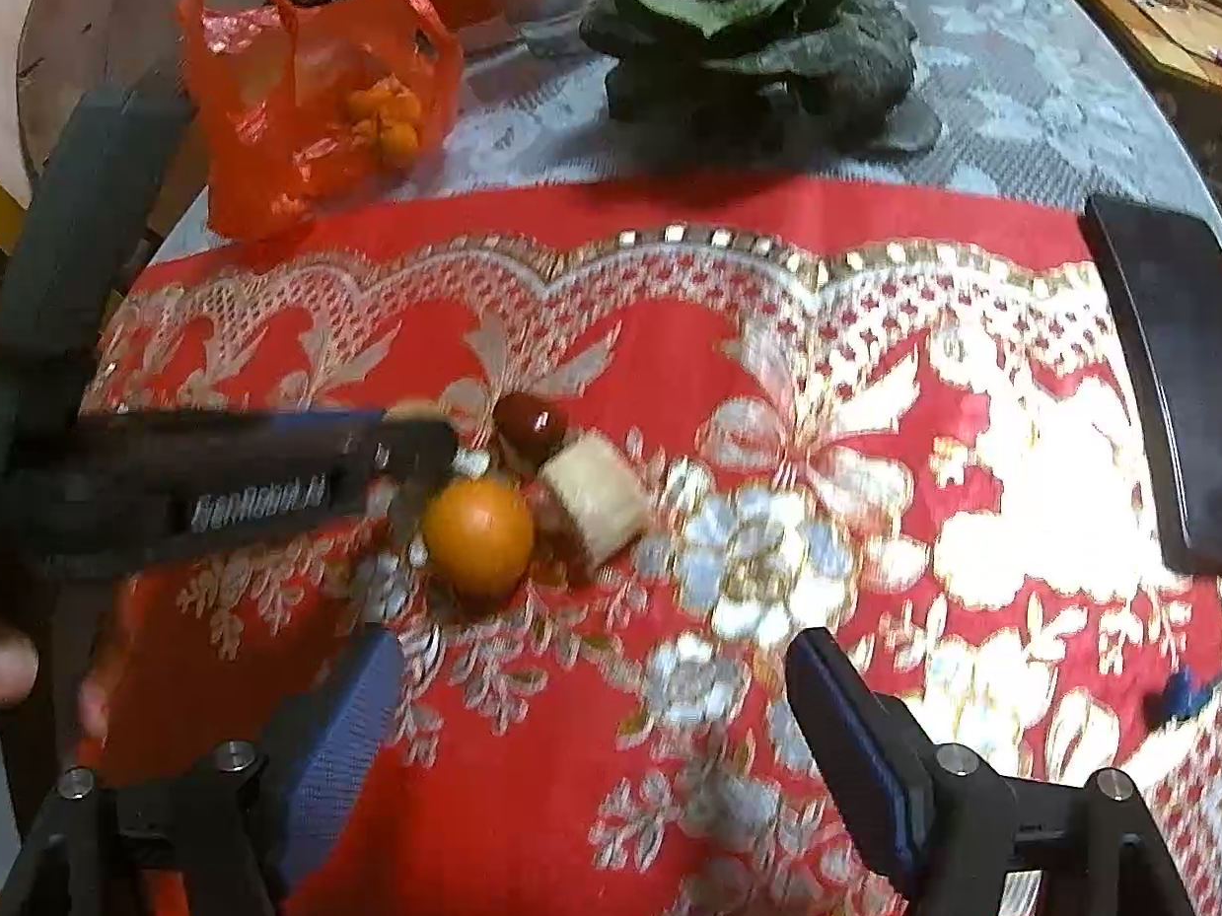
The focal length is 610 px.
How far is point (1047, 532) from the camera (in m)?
0.14
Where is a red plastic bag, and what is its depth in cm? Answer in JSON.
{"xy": [275, 73], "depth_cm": 23.4}
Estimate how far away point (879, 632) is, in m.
0.15
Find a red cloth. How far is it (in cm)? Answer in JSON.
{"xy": [593, 857], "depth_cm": 14.3}
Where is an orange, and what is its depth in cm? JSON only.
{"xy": [478, 531], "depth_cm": 16.7}
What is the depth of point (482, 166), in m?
0.32
